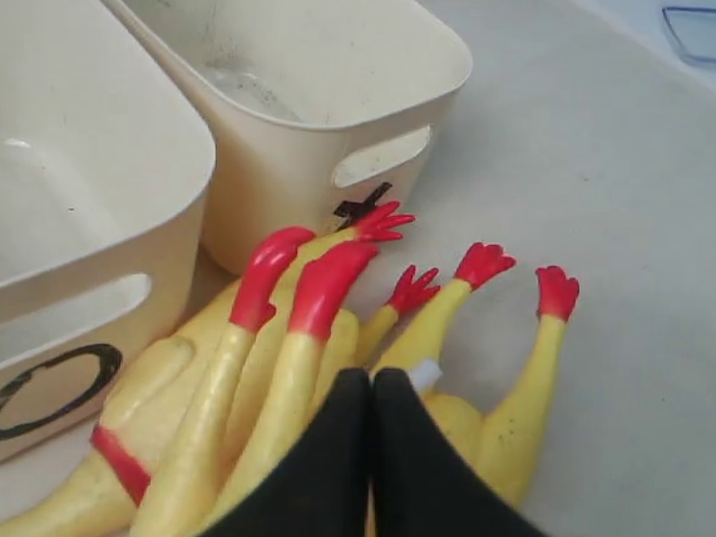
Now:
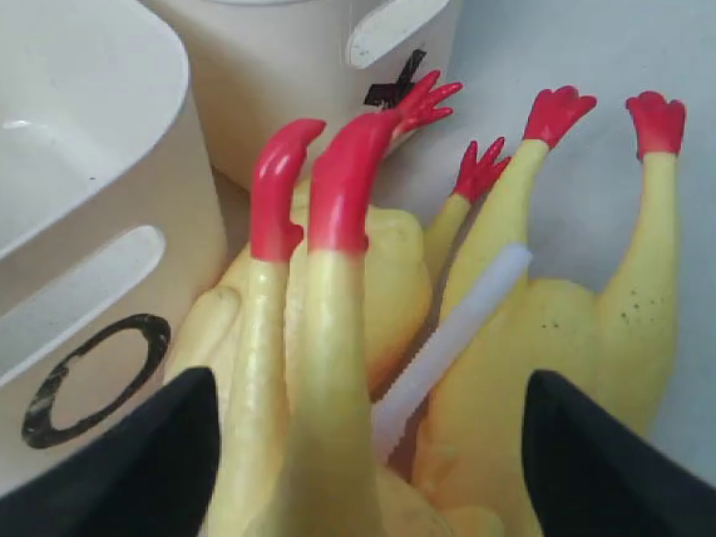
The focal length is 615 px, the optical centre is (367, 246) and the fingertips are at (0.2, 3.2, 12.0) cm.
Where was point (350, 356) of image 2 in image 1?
[300, 415]
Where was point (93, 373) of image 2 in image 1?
[49, 385]
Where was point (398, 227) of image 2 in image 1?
[341, 324]
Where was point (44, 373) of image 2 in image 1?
[12, 375]
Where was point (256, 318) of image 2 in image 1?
[219, 370]
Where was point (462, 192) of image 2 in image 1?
[394, 305]
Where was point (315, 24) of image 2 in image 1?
[315, 150]
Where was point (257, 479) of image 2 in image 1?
[185, 503]
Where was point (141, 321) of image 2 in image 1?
[102, 350]
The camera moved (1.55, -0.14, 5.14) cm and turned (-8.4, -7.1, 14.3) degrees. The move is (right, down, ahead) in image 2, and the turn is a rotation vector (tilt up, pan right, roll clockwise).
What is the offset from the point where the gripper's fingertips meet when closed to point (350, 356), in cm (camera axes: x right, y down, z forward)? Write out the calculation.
In image 1: (300, 415)
Lens distortion: small
With the camera's turn undone = (300, 415) rotated by (8.4, 7.1, -14.3) degrees = (408, 323)
Disparity in x = 408 − 350 = 58 px
Pixels from centre = 408 − 367 = 41 px
Depth = (focal length × move right − pixels from centre × move ahead) ÷ disparity = (615 × 1.55 − 41 × 5.14) ÷ 58 = (953.25 − 210.74) ÷ 58 = 742.51 ÷ 58 = 12.8 cm
Right of the camera = (x − centre x) × depth ÷ focal length = (350 − 367) × 12.8 ÷ 615 = -0.4 cm
Down from the camera = (y − centre y) × depth ÷ focal length = (356 − 246) × 12.8 ÷ 615 = 2.3 cm
Offset = (right, down, depth) − fingertips = (-0.4, 2.3, 12.8) − (0.2, 3.2, 12.0) = (-0.6, -0.9, 0.8) cm
Between the fingers? maybe
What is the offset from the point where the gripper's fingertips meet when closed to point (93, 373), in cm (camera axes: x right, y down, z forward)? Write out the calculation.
In image 1: (49, 385)
Lens distortion: small
With the camera's turn undone = (49, 385) rotated by (8.4, 7.1, -14.3) degrees = (176, 348)
Disparity in x = 176 − 93 = 83 px
Pixels from centre = 176 − 367 = -191 px
Depth = (focal length × move right − pixels from centre × move ahead) ÷ disparity = (615 × 1.55 − (-191) × 5.14) ÷ 83 = (953.25 − (-981.74)) ÷ 83 = 1934.99 ÷ 83 = 23.3 cm
Right of the camera ≈ -10.3 cm
Down from the camera ≈ 4.7 cm
Offset = (right, down, depth) − fingertips = (-10.3, 4.7, 23.3) − (0.2, 3.2, 12.0) = (-10.5, 1.5, 11.3) cm
Between the fingers? no
